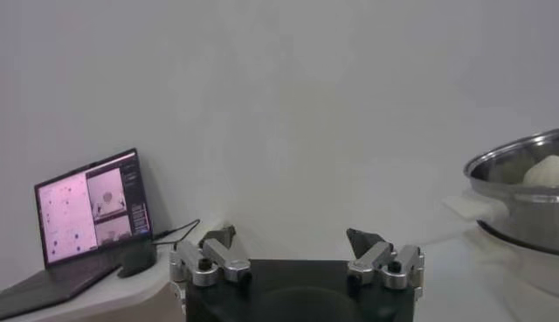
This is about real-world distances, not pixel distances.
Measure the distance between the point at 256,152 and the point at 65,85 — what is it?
0.570 meters

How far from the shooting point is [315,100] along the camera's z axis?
2.224 feet

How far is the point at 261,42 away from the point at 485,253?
0.595 m

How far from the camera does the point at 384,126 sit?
660 millimetres

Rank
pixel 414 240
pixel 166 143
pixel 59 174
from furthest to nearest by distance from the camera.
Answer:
pixel 59 174, pixel 166 143, pixel 414 240

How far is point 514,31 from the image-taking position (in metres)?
0.583

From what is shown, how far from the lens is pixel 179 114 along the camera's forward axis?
74.1 centimetres

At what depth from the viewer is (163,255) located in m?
0.580

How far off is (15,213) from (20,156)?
178mm

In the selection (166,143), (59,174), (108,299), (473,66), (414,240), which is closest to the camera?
(108,299)

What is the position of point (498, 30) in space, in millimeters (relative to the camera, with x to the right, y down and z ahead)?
(451, -273, 589)

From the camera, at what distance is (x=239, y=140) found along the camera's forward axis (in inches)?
28.44

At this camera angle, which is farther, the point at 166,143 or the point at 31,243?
the point at 31,243

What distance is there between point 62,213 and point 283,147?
2.125ft

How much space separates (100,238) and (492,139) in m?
0.986

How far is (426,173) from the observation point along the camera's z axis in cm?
66.0

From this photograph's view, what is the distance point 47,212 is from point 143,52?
531 mm

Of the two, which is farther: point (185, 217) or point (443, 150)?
point (185, 217)

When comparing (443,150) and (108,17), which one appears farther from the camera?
(108,17)

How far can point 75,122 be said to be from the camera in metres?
0.797

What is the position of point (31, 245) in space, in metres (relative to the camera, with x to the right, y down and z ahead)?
(-0.760, 0.252, 0.865)

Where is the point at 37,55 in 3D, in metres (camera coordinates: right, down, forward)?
(-0.676, -0.295, 0.788)

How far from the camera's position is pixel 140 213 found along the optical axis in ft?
2.408
